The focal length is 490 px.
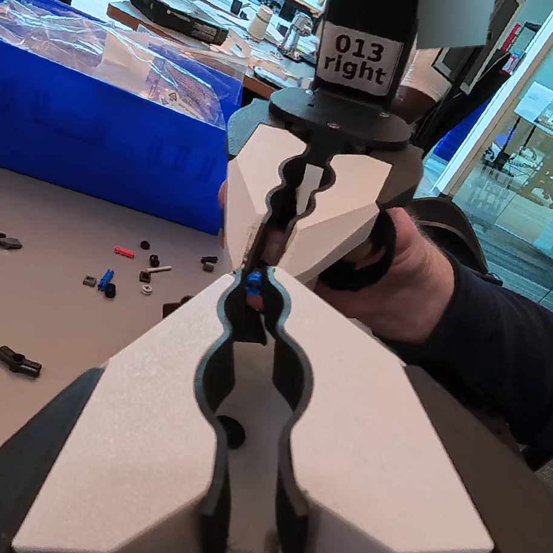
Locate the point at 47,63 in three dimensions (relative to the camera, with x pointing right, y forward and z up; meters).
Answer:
(-0.169, 0.368, 0.153)

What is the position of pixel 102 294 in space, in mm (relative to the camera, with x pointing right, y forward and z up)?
(-125, 344, -14)

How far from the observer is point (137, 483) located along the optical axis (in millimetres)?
68

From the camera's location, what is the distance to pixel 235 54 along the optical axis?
1631 mm

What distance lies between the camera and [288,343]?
0.10m

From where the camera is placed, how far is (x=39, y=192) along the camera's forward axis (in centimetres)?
41.5

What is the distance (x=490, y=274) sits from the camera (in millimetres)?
504

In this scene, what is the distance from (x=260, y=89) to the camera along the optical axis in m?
1.48

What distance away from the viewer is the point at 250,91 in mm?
1575

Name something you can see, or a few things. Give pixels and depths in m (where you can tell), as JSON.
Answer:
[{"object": "pin", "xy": [253, 282]}, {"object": "blue bin", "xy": [65, 114], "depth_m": 0.394}]

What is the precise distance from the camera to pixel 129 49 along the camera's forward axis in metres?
0.42
